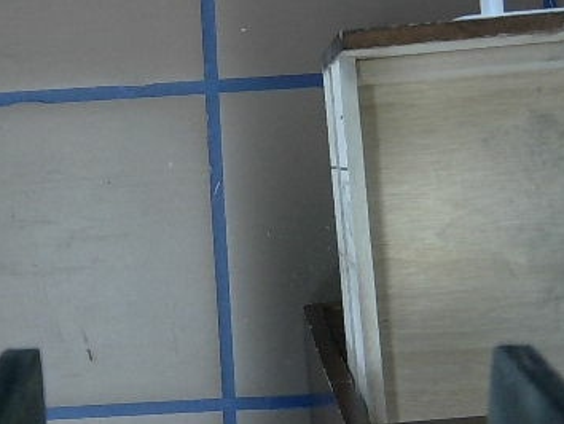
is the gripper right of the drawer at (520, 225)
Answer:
no
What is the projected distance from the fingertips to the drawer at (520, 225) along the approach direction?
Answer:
25.7 cm
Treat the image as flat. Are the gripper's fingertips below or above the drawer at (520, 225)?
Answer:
below
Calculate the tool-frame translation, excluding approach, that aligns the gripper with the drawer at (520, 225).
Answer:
right 15.4 cm / down 4.3 cm
